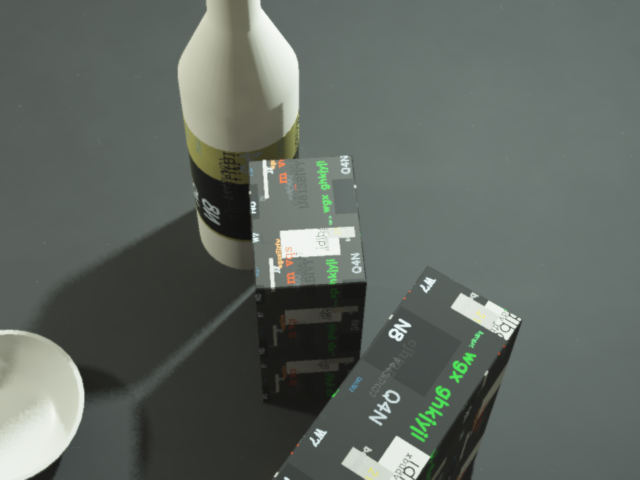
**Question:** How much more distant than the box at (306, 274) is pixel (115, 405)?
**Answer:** My estimate is 13.2 cm.

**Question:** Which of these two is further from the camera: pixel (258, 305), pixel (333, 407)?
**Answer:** Probably pixel (258, 305).

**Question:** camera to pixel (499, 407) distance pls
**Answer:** Its depth is about 82.8 cm.

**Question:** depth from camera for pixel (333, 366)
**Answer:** I'd estimate 78.5 cm.

